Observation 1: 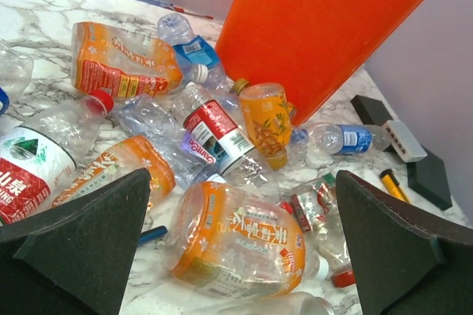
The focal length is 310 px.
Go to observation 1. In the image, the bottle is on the left.
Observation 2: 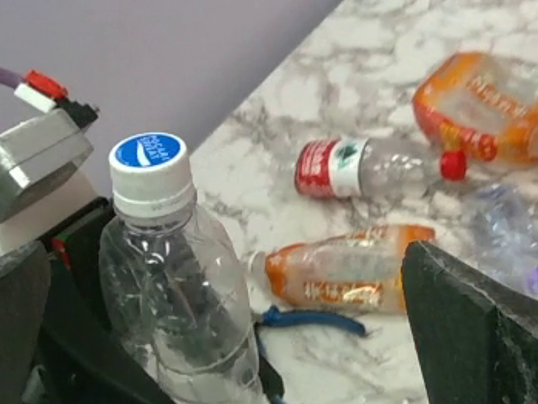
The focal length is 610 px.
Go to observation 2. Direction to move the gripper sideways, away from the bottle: right.
